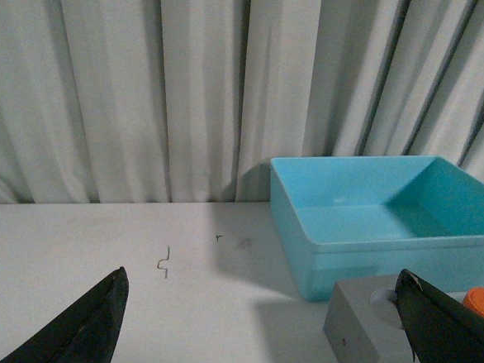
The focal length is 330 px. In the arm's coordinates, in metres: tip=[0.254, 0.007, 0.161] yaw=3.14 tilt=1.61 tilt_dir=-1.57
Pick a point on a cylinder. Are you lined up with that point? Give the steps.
Cylinder: at (479, 301)
Going straight down, the gripper lands: below the picture
Gap right in the picture ≈ 0.250 m
Gap up in the picture ≈ 0.159 m
Picture right, in the arm's axes = (cos(yaw), sin(yaw)) = (cos(3.14), sin(3.14)) = (-1.000, 0.002)
Picture up, in the arm's axes = (-sin(yaw), cos(yaw)) = (-0.002, -1.000)
Move = gap right * picture right + gap up * picture up = 0.250 * (-1.000, 0.002) + 0.159 * (-0.002, -1.000) = (-0.250, -0.159) m
New position = tip + move = (0.254, 0.007) + (-0.250, -0.159) = (0.004, -0.152) m
Length of the move = sqrt((-0.250)^2 + (-0.159)^2) = 0.296 m
Lined up (within 0.02 m)? 0.296 >= 0.02, so no
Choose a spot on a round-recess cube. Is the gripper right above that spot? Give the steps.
Round-recess cube: at (366, 346)
Going straight down, the gripper lands: below the picture
Gap right in the picture ≈ 0.124 m
Gap up in the picture ≈ 0.117 m
Picture right, in the arm's axes = (cos(yaw), sin(yaw)) = (cos(3.14), sin(3.14)) = (-1.000, 0.002)
Picture up, in the arm's axes = (-sin(yaw), cos(yaw)) = (-0.002, -1.000)
Move = gap right * picture right + gap up * picture up = 0.124 * (-1.000, 0.002) + 0.117 * (-0.002, -1.000) = (-0.124, -0.117) m
New position = tip + move = (0.254, 0.007) + (-0.124, -0.117) = (0.130, -0.110) m
Length of the move = sqrt((-0.124)^2 + (-0.117)^2) = 0.170 m
Lined up (within 0.02 m)? 0.170 >= 0.02, so no
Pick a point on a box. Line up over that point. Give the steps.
Box: at (358, 247)
Going straight down, the gripper lands: below the picture
Gap right in the picture ≈ 0.145 m
Gap up in the picture ≈ 0.218 m
Picture right, in the arm's axes = (cos(yaw), sin(yaw)) = (cos(3.14), sin(3.14)) = (-1.000, 0.002)
Picture up, in the arm's axes = (-sin(yaw), cos(yaw)) = (-0.002, -1.000)
Move = gap right * picture right + gap up * picture up = 0.145 * (-1.000, 0.002) + 0.218 * (-0.002, -1.000) = (-0.145, -0.218) m
New position = tip + move = (0.254, 0.007) + (-0.145, -0.218) = (0.109, -0.211) m
Length of the move = sqrt((-0.145)^2 + (-0.218)^2) = 0.262 m
Lined up before moving (within 0.02 m)? 0.262 >= 0.02, so no
